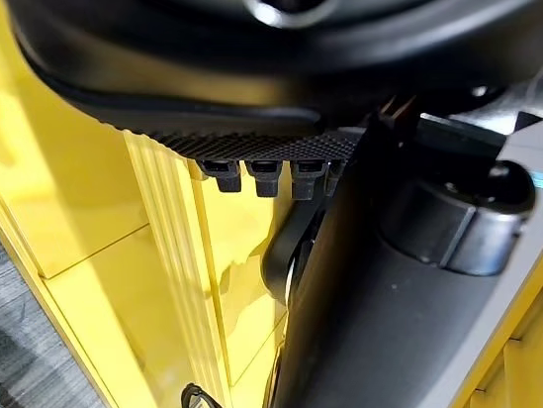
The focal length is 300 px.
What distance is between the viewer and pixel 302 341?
78 mm

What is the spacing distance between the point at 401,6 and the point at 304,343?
0.240 ft

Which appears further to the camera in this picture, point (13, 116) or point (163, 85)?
point (13, 116)

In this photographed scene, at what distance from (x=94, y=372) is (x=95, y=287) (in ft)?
0.666

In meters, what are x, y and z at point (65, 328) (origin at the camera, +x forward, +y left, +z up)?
(0.576, 0.390, -0.236)

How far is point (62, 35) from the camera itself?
2.05 inches

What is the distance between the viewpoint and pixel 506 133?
4.9 centimetres

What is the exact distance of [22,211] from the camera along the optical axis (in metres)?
0.484

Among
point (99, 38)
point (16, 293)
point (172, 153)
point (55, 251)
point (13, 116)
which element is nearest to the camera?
point (99, 38)

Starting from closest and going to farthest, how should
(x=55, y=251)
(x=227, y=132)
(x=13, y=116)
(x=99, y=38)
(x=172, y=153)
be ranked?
(x=99, y=38), (x=227, y=132), (x=172, y=153), (x=13, y=116), (x=55, y=251)

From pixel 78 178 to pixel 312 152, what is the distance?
558 millimetres

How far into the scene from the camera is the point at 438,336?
0.193 ft

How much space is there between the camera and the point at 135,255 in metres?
0.648

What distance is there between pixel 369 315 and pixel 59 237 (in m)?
0.608

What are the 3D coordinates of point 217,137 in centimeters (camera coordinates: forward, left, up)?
(8.0, 1.4, 1.7)

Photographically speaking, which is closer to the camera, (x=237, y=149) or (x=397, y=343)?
(x=397, y=343)

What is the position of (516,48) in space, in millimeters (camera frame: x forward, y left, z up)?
(41, -34, 22)

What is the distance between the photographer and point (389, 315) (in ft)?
0.196

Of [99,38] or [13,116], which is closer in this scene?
[99,38]

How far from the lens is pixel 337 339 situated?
0.067m

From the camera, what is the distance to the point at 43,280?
0.533 metres

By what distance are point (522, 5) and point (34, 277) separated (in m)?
0.666

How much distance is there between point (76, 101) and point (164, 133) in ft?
0.058
